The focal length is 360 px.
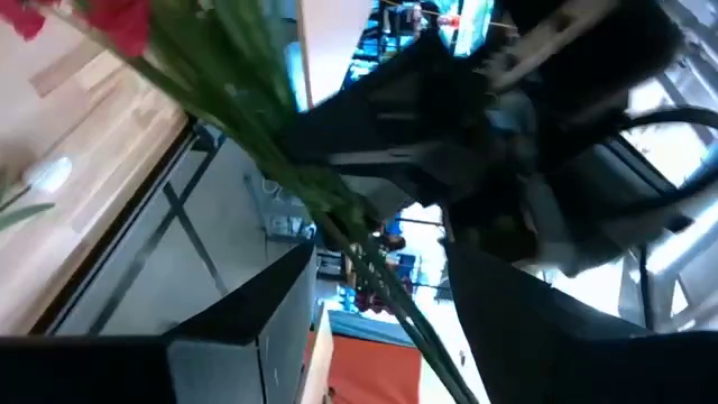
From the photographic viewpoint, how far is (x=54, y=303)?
0.439m

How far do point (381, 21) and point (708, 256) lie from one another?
3.354 metres

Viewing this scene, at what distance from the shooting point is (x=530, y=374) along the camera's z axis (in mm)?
69

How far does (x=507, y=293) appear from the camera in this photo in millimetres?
76

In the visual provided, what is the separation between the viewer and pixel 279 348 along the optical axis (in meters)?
0.066

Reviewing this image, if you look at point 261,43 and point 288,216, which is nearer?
point 261,43

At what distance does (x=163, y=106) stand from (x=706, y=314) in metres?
2.865

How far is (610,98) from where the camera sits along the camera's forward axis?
13.0 centimetres

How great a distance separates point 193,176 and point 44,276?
180.3 centimetres

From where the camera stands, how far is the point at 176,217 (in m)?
2.004

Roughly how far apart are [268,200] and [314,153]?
3175 mm

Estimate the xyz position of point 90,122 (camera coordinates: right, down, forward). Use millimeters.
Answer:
(-339, -96, 460)

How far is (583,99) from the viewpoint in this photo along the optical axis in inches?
5.36

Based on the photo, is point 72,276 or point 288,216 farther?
point 288,216

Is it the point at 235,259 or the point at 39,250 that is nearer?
the point at 39,250

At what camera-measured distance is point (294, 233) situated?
354.6cm

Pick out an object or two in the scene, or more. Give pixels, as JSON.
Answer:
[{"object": "stems", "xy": [370, 264]}]

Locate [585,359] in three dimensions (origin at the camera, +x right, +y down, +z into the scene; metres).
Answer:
(0.035, 0.025, 0.055)
